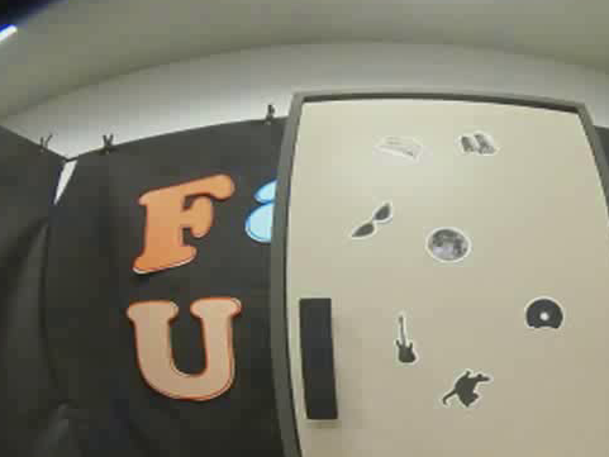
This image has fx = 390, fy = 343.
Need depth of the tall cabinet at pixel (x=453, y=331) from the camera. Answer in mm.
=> Around 344 millimeters
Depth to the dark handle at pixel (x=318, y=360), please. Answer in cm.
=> Around 35.7 centimeters
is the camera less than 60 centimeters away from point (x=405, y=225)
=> Yes
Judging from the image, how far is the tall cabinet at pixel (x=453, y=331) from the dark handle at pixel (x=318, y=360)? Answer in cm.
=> Around 14.0 centimeters
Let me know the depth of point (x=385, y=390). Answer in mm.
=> Around 341 millimeters
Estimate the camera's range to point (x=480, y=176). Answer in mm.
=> Around 391 millimeters
